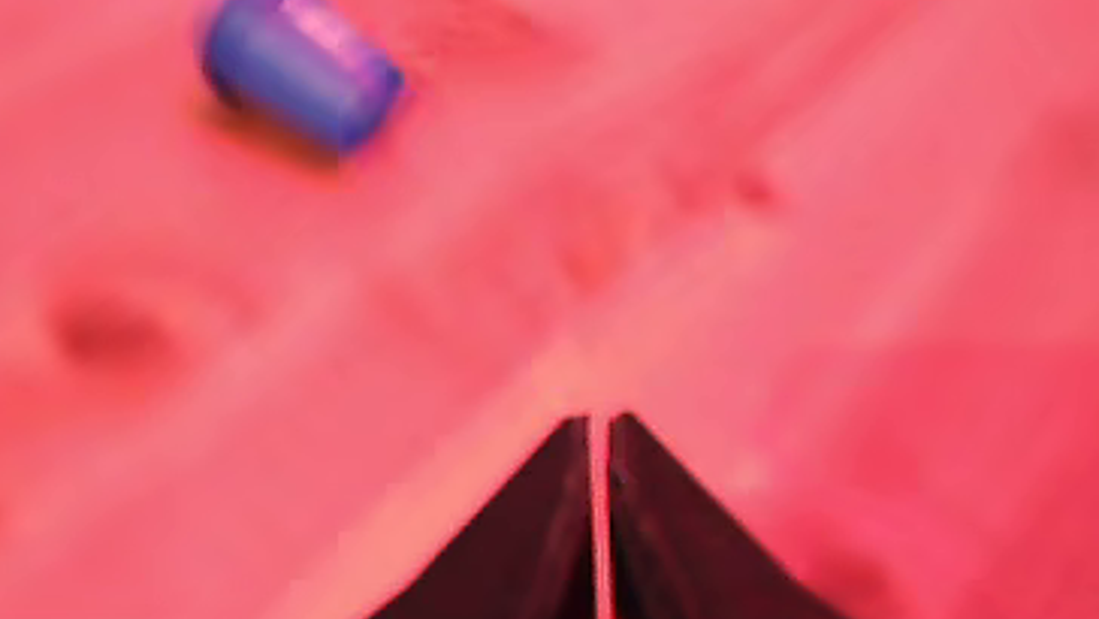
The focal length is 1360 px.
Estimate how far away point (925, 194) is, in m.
0.34
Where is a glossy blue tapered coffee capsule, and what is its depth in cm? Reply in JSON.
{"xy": [285, 55], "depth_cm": 30.6}
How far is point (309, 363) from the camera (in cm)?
27.7
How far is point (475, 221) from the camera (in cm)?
31.1
